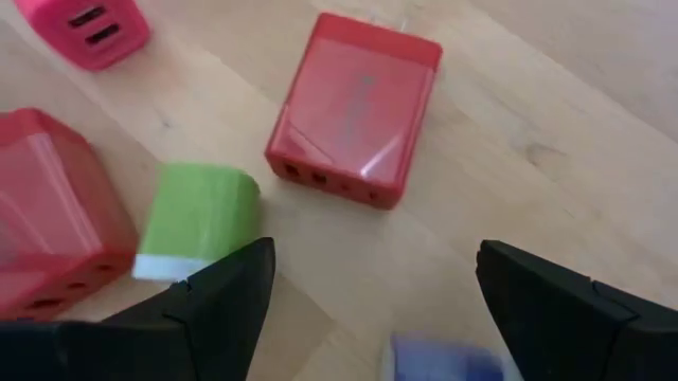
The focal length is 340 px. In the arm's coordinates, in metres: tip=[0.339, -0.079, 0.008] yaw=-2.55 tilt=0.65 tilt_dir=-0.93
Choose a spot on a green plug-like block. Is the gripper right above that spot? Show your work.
Green plug-like block: pixel (203, 221)
Where the gripper would land: (371, 254)
Offset right in the picture ~ -0.048 m
Offset up in the picture ~ 0.006 m
Picture right, in the arm's axes = (cos(yaw), sin(yaw)) = (cos(-2.55), sin(-2.55)) = (-0.830, -0.558)
Picture up, in the arm's axes = (-sin(yaw), cos(yaw)) = (0.558, -0.830)
Move = offset right * picture right + offset up * picture up = -0.048 * (-0.830, -0.558) + 0.006 * (0.558, -0.830) = (0.043, 0.022) m
Target = tip + move = (0.339, -0.079) + (0.043, 0.022) = (0.382, -0.057) m
Length of the move = sqrt(0.043**2 + 0.022**2) = 0.048 m
Lined up (within 0.02 m)? 0.048 >= 0.02, so no
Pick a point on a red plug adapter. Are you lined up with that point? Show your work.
Red plug adapter: pixel (340, 148)
Where the gripper would land: (371, 254)
Offset right in the picture ~ -0.010 m
Offset up in the picture ~ 0.028 m
Picture right, in the arm's axes = (cos(yaw), sin(yaw)) = (cos(-2.55), sin(-2.55)) = (-0.830, -0.558)
Picture up, in the arm's axes = (-sin(yaw), cos(yaw)) = (0.558, -0.830)
Move = offset right * picture right + offset up * picture up = -0.010 * (-0.830, -0.558) + 0.028 * (0.558, -0.830) = (0.024, -0.018) m
Target = tip + move = (0.339, -0.079) + (0.024, -0.018) = (0.363, -0.097) m
Length of the move = sqrt(0.024**2 + (-0.018)**2) = 0.030 m
Lined up (within 0.02 m)? 0.030 >= 0.02, so no
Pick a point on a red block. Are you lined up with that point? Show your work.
Red block: pixel (67, 228)
Where the gripper would land: (371, 254)
Offset right in the picture ~ -0.087 m
Offset up in the picture ~ 0.004 m
Picture right, in the arm's axes = (cos(yaw), sin(yaw)) = (cos(-2.55), sin(-2.55)) = (-0.830, -0.558)
Picture up, in the arm's axes = (-sin(yaw), cos(yaw)) = (0.558, -0.830)
Move = offset right * picture right + offset up * picture up = -0.087 * (-0.830, -0.558) + 0.004 * (0.558, -0.830) = (0.074, 0.045) m
Target = tip + move = (0.339, -0.079) + (0.074, 0.045) = (0.413, -0.034) m
Length of the move = sqrt(0.074**2 + 0.045**2) = 0.087 m
Lined up (within 0.02 m)? 0.087 >= 0.02, so no
